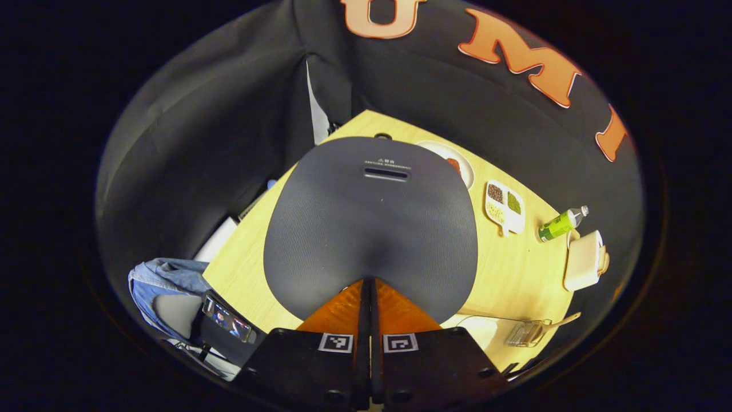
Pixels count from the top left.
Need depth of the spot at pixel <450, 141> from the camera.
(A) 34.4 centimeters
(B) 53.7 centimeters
(B)
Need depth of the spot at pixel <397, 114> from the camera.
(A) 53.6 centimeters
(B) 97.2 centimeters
(A)
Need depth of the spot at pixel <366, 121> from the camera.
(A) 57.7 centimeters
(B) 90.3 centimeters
(A)
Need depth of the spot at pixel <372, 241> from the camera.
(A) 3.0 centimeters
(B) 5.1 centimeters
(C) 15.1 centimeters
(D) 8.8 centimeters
(C)
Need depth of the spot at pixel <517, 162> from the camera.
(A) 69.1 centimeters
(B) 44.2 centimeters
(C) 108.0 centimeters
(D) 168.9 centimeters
(B)
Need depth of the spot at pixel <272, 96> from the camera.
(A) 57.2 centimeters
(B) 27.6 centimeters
(A)
